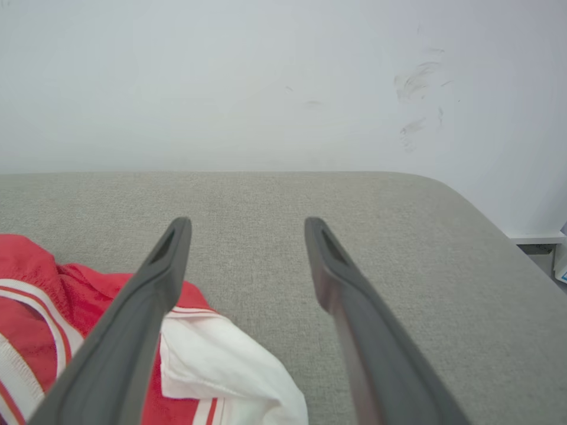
1. What's the depth to pixel <514, 113>?
0.630 m
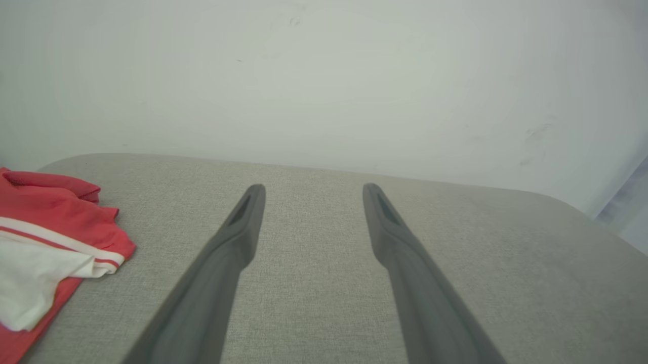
2. What's the depth to pixel <85, 36>?
0.469 m
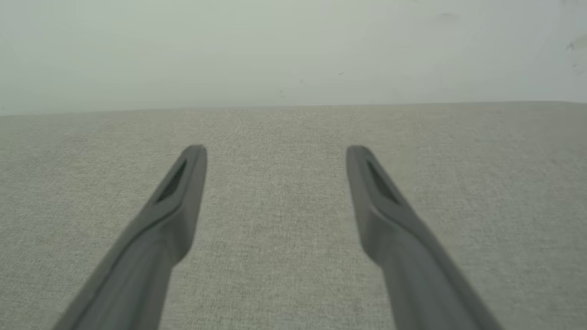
3. What's the depth to pixel <14, 252>?
0.289 m
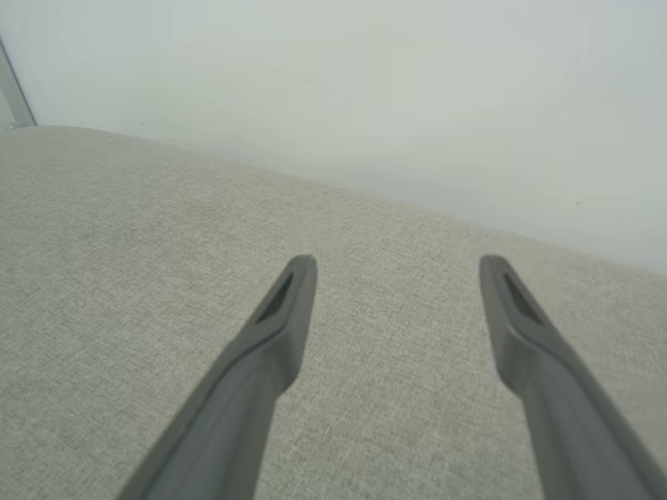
4. What's the depth to the pale wall near <405, 54>?
0.434 m
